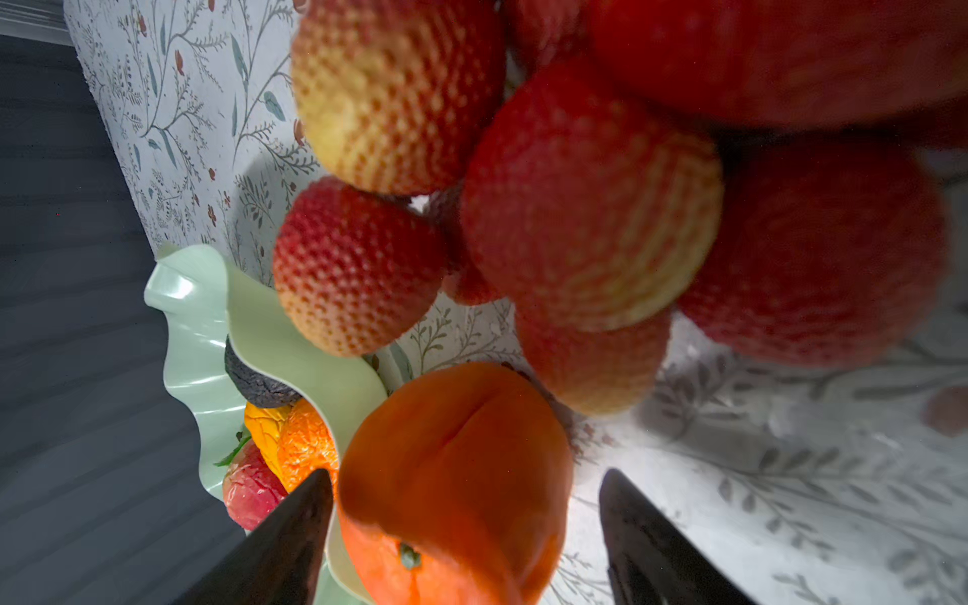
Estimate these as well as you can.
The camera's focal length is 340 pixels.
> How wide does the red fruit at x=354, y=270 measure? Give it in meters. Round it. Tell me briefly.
Around 0.03 m, I'd say.
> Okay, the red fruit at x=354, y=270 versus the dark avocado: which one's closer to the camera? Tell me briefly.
The red fruit, I think.
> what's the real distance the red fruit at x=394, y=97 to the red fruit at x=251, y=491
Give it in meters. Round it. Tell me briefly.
0.25 m or so.
